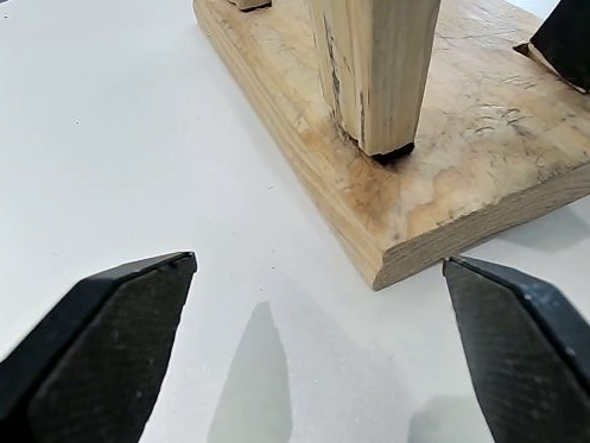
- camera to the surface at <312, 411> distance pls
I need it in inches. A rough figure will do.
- 4 inches.
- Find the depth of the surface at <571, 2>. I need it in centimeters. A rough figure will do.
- 13 centimeters.
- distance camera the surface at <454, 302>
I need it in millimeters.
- 87 millimeters.
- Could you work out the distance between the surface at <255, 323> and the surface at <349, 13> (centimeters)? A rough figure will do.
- 9 centimeters.
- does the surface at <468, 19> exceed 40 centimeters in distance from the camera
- Nope.
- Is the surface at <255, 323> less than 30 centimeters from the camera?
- Yep.
